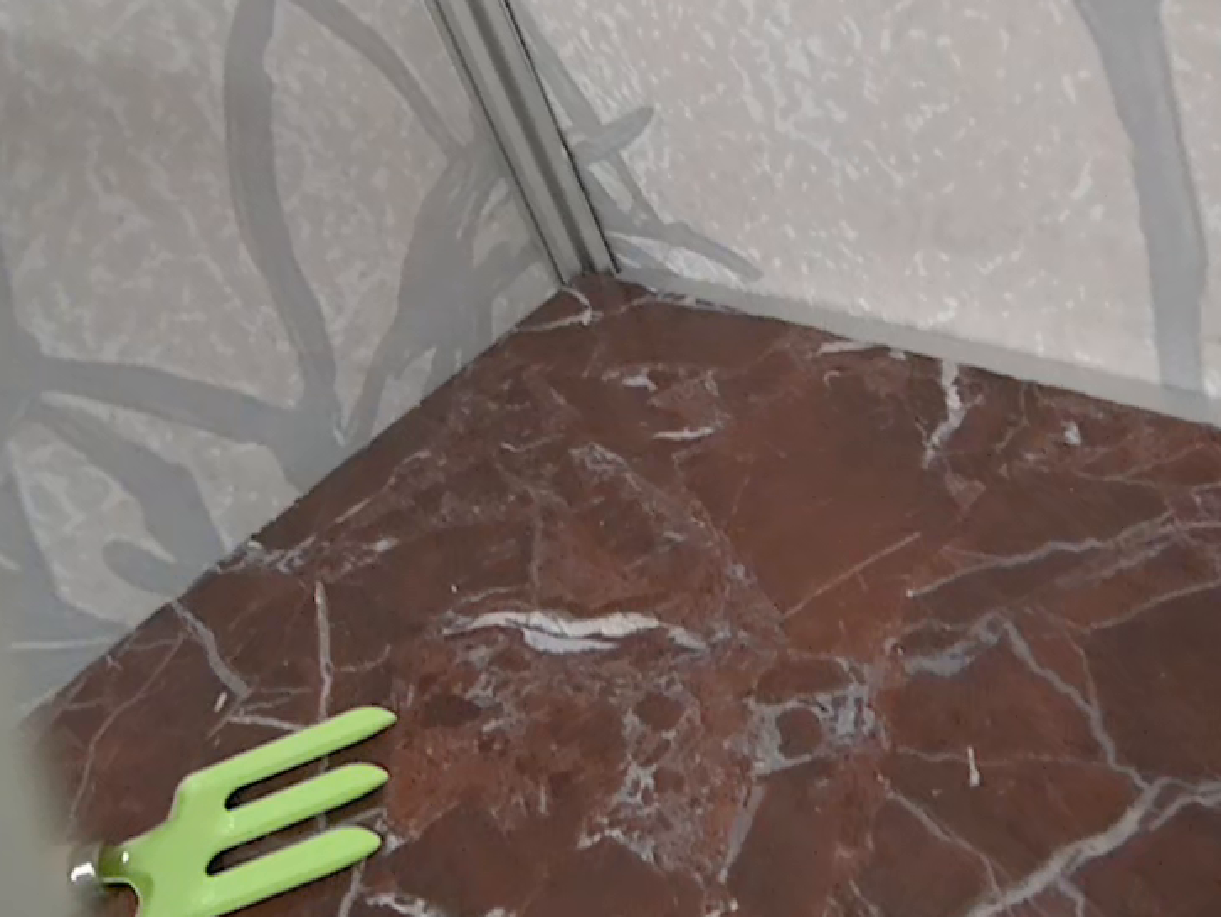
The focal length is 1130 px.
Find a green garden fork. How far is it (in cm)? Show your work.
Position in the image: (158, 862)
Edges: (103, 886), (386, 774)
Size in pixels = √((386 - 103)² + (886 - 774)²) = 304 px
Actual size ≈ 10.7 cm
Depth = focal length · actual size / size in pixels = 1130 · 10.7 / 304 = 39.8 cm
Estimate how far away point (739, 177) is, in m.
0.59
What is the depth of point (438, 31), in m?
0.65
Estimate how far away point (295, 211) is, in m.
0.61
